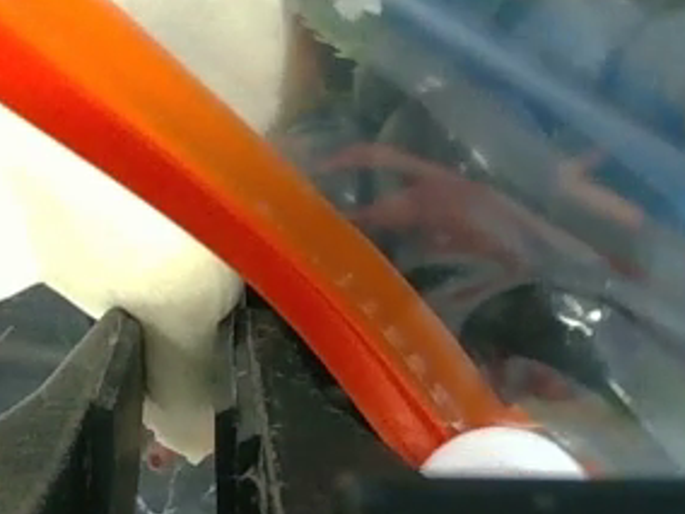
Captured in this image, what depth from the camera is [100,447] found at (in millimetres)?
109

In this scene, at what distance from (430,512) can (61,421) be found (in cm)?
6.7

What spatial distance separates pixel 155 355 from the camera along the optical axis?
5.62 inches

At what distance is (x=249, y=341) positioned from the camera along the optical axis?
0.412 feet

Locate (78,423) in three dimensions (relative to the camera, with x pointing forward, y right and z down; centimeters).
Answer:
(9.9, -2.6, 1.6)

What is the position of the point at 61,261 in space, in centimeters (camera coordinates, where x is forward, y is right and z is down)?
(14.4, -4.0, 0.1)

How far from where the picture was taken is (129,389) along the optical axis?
4.87 inches

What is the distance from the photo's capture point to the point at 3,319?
13.77 inches

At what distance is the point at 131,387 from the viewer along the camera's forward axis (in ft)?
0.417

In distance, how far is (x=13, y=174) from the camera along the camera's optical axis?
0.143 meters

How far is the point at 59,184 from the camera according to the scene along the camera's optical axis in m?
0.139

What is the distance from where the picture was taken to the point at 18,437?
9.3 cm

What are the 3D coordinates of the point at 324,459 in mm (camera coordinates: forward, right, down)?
(90, -2, 17)
